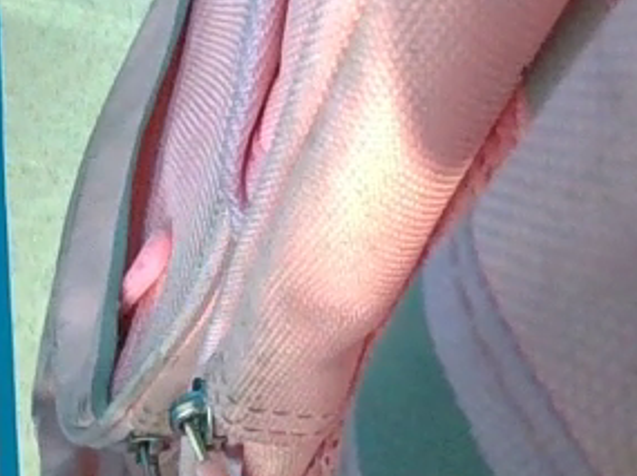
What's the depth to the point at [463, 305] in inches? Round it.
Somewhere near 2 inches.
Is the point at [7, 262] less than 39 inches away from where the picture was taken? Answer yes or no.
yes
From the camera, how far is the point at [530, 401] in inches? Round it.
Roughly 2 inches.
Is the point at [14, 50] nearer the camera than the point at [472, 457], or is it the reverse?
I'd say the point at [472, 457].
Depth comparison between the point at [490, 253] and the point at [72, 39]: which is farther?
The point at [72, 39] is further.
